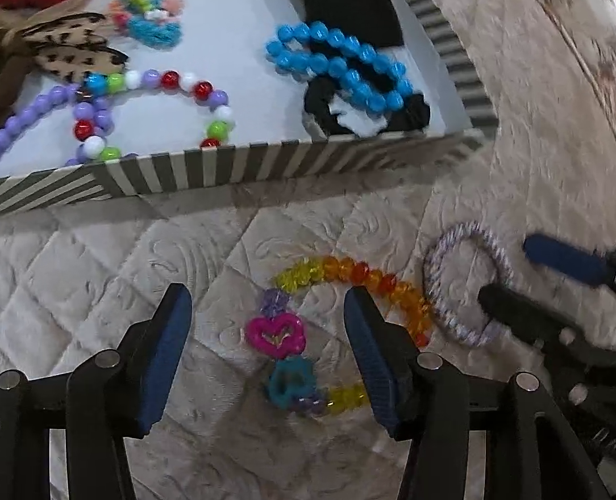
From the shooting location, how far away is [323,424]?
12.8cm

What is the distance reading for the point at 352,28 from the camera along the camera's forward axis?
157 mm

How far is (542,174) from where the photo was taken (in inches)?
8.01

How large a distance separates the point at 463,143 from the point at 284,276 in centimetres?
10.3

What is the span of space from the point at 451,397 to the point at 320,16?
0.585ft

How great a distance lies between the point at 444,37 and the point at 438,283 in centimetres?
14.0

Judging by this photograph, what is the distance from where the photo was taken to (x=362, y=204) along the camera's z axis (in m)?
0.158

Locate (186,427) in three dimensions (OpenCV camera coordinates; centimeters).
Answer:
(-4.4, 6.9, 11.6)

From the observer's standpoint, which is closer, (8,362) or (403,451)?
(8,362)

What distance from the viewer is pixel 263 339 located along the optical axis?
0.129 metres

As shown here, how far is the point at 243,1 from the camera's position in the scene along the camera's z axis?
0.172m

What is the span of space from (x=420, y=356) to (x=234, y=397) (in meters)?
0.074

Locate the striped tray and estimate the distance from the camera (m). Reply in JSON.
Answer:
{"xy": [180, 177], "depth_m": 0.122}

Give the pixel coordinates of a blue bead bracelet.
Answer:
(339, 67)

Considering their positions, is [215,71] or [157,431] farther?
[215,71]

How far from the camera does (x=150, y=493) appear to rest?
0.341 ft

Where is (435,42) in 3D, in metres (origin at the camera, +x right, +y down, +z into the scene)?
(0.081, -0.121, 0.174)

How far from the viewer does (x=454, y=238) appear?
16.1cm

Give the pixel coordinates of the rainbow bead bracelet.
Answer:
(350, 274)

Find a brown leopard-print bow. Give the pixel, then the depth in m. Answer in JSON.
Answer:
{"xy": [9, 67], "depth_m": 0.106}
